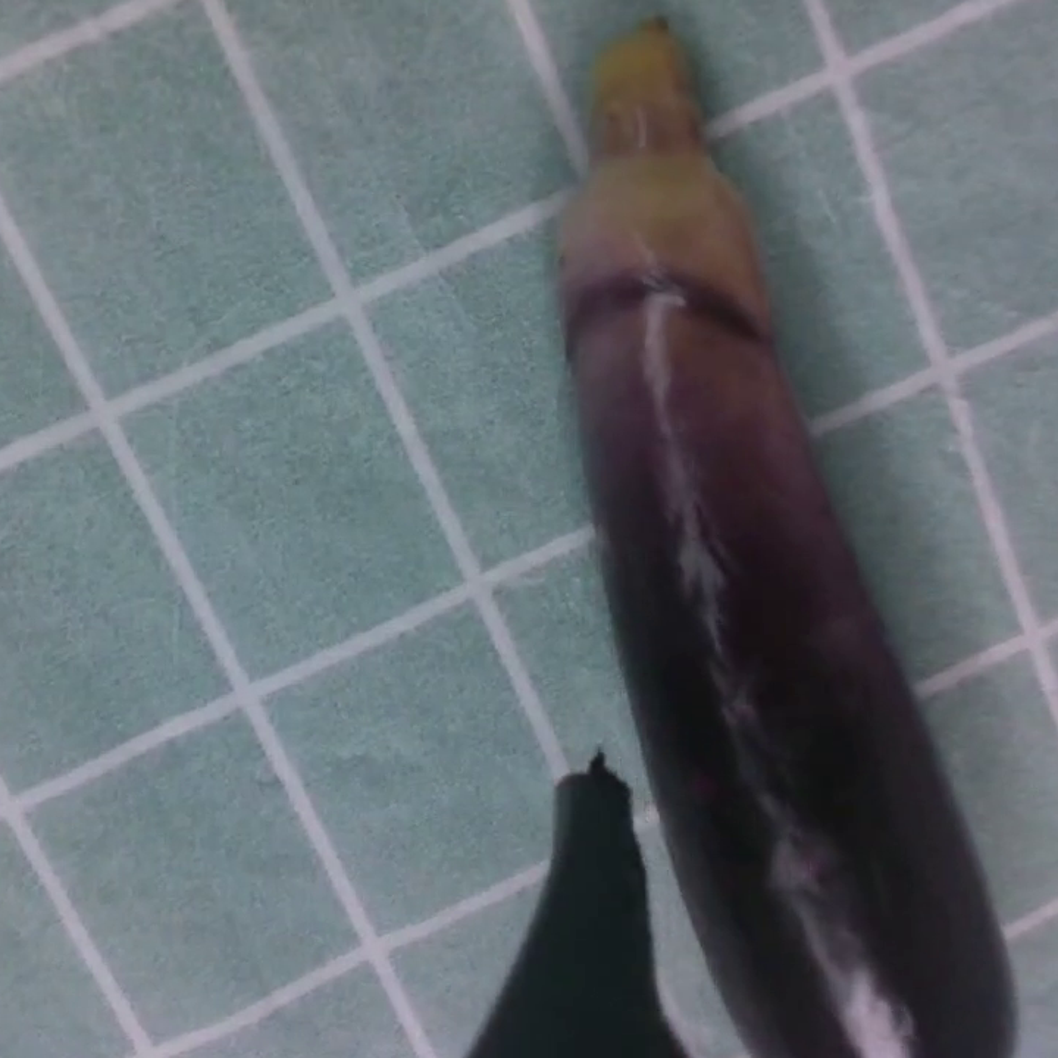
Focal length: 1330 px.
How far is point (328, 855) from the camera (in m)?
0.210
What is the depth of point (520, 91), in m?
0.192
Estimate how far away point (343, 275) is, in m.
0.193
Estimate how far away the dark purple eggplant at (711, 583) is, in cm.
17.1
